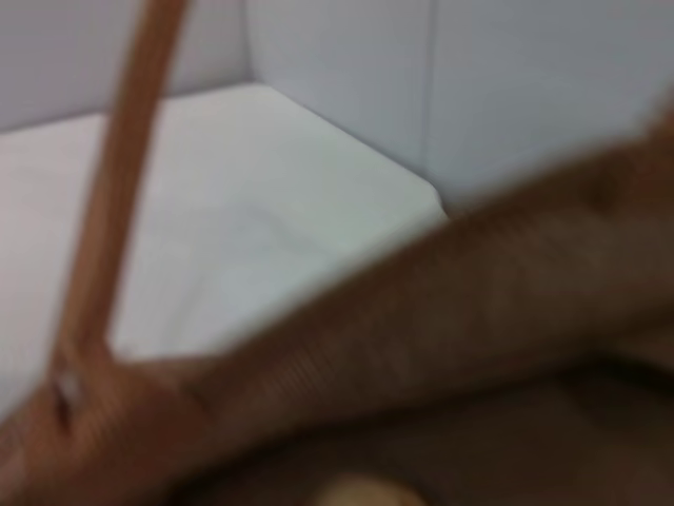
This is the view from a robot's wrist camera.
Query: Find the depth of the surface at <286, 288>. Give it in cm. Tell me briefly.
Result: About 44.0 centimetres from the camera.
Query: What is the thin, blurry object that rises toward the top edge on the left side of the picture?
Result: It is a narrow, brown, stick-like piece, too blurry to identify for certain.
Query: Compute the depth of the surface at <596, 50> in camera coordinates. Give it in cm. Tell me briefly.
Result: About 38.1 centimetres from the camera.
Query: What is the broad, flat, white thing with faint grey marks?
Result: It looks like a white tabletop or similar flat surface.
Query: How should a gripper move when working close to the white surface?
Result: It should move slowly and approach gently so that it doesn't bump or scrape the surface.
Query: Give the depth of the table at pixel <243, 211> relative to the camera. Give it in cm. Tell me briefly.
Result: Around 53.9 centimetres.
